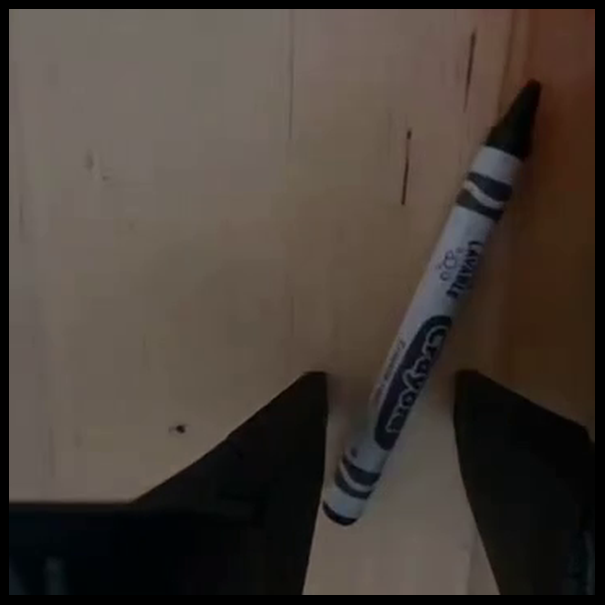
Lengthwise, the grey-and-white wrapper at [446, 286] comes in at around 7.7 centimeters.
